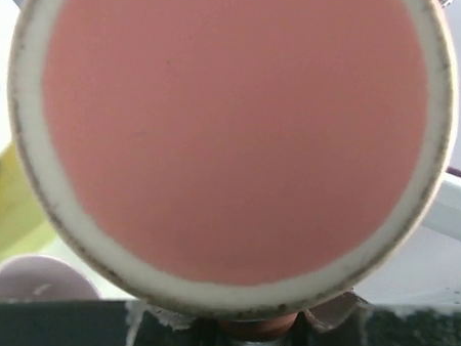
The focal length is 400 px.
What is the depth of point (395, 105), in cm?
6.3
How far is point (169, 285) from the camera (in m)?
0.06
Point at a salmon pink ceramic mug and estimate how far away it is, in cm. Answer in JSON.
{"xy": [235, 103], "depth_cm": 6.4}
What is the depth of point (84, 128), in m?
0.07
